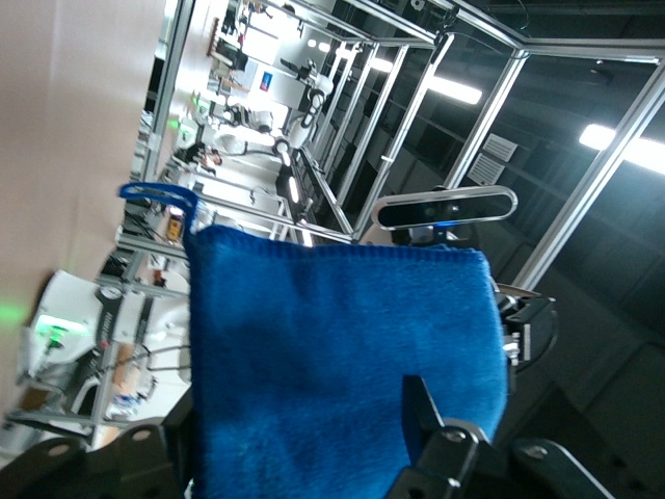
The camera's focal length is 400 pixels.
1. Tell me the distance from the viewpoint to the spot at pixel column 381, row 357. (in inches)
~6.2in
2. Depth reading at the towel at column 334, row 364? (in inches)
~5.8in
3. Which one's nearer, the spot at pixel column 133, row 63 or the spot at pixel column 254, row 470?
the spot at pixel column 254, row 470
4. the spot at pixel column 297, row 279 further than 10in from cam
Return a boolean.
false
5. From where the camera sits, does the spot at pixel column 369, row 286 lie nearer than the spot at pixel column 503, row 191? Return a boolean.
true
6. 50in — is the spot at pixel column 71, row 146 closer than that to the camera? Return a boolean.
true
